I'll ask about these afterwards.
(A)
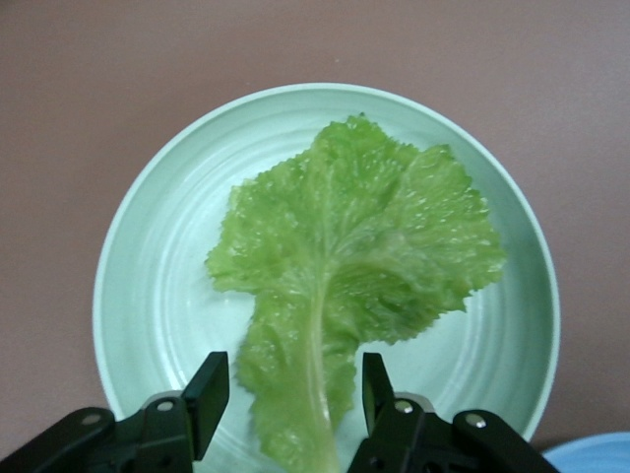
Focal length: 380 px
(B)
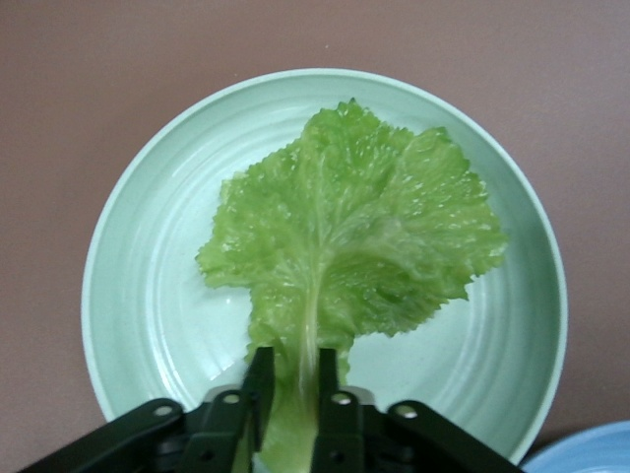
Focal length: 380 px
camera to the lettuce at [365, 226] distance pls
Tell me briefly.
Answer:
Roughly 6.4 inches from the viewpoint.
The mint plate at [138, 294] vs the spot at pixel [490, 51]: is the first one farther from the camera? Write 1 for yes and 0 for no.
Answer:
0
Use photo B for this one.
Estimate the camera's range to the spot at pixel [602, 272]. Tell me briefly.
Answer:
About 7.4 inches.
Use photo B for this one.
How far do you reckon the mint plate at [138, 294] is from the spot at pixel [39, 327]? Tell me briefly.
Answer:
My estimate is 2.1 inches.
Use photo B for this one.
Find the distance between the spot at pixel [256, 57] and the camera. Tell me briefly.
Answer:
I'd say 8.4 inches.
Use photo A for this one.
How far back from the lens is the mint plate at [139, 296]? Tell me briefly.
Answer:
Depth: 6.5 inches.
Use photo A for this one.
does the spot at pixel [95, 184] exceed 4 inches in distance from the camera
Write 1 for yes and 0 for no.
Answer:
1
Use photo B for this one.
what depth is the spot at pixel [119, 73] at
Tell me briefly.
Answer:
8.2 inches from the camera.
